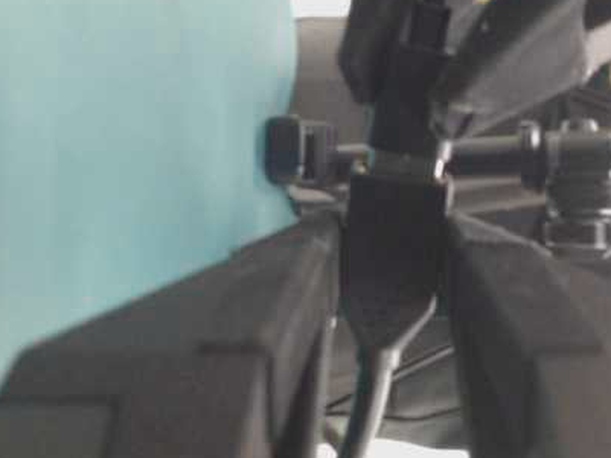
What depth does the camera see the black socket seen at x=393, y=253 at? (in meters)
0.160 meters
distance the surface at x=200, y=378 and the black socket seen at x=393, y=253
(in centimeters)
8.4 centimeters
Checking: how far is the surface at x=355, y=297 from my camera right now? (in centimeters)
16.3 centimeters
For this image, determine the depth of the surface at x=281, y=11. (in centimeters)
50.7 centimeters
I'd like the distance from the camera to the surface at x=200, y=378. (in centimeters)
8.0 centimeters
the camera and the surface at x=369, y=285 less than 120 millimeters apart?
no
